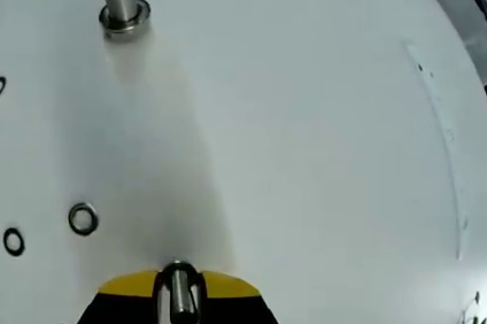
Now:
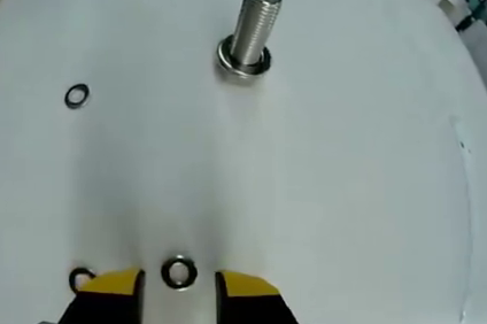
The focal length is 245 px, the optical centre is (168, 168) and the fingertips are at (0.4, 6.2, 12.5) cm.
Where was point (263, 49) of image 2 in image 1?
[139, 1]
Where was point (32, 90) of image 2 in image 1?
out of view
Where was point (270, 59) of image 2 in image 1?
[148, 8]
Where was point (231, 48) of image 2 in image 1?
[107, 11]
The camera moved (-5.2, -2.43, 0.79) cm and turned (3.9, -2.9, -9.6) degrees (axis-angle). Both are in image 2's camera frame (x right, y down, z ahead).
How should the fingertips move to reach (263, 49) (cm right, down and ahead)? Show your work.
In image 1: (139, 1)
Lens distortion: too large to triangulate
Depth ≈ 13.7 cm
Right of the camera ≈ 6.2 cm
Down from the camera ≈ -7.7 cm
Offset = (right, down, depth) - fingertips = (6.2, -7.7, 13.7) - (0.4, 6.2, 12.5) = (5.8, -13.9, 1.2) cm
Is that point where the fingertips would close? no
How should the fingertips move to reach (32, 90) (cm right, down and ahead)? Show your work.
In image 1: out of view, so can't triangulate
Depth ≈ 15.4 cm
Right of the camera ≈ -10.1 cm
Down from the camera ≈ -5.8 cm
Offset = (right, down, depth) - fingertips = (-10.1, -5.8, 15.4) - (0.4, 6.2, 12.5) = (-10.5, -12.0, 2.9) cm
Is that point where the fingertips would close? no
